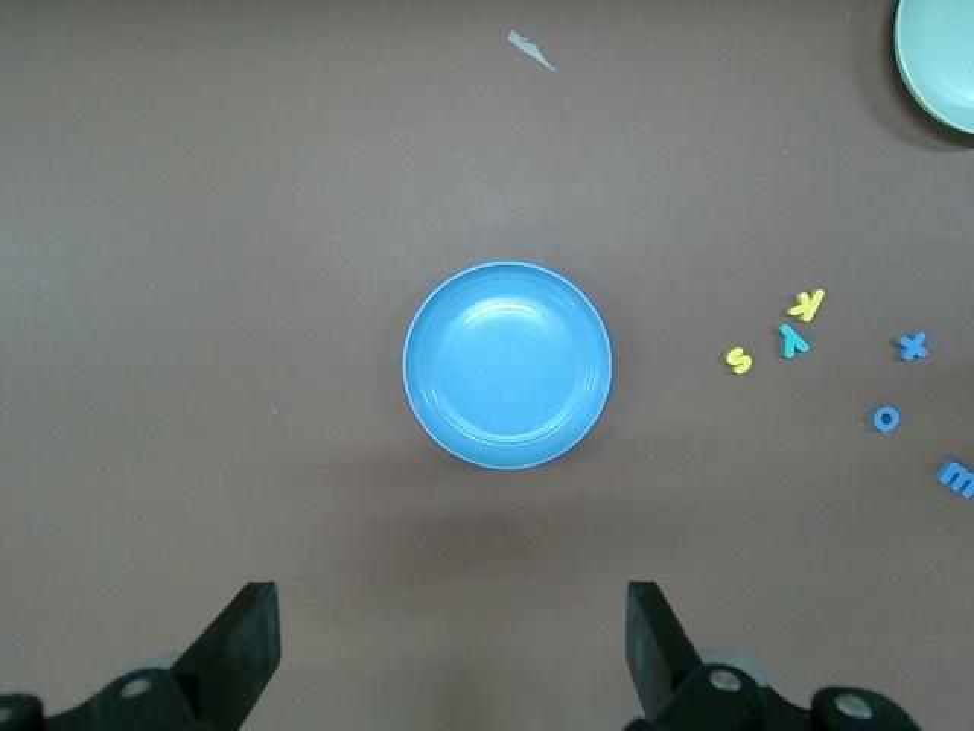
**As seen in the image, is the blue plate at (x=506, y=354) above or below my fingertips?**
above

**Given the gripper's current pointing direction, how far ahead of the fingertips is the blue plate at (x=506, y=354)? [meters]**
0.410

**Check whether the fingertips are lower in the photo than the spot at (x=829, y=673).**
no

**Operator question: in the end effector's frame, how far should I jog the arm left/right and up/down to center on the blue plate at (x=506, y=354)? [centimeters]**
2.3 right, 4.4 up

